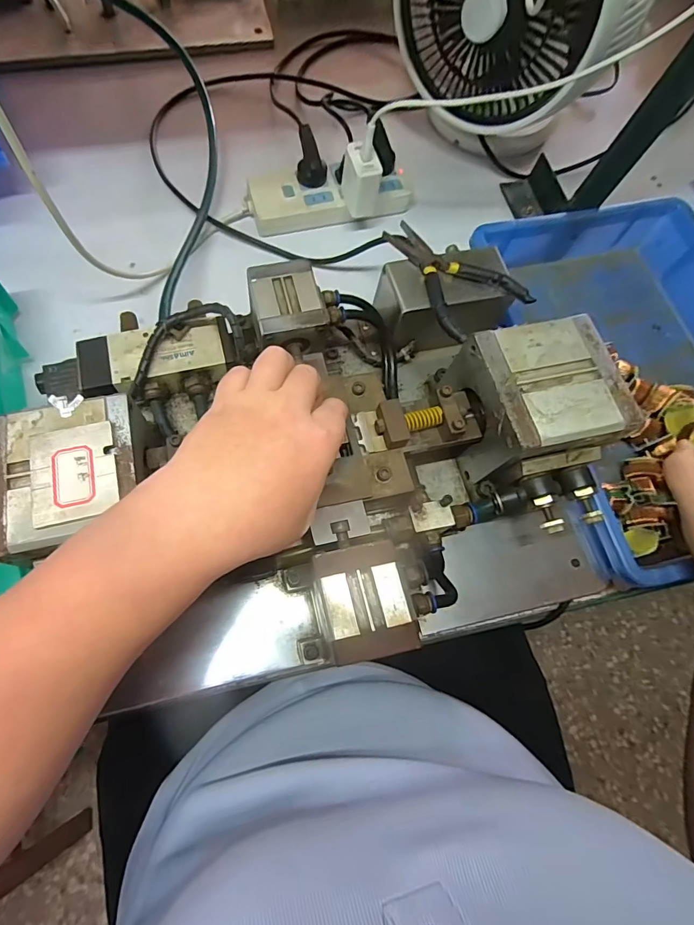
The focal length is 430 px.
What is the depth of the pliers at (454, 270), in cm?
35.6
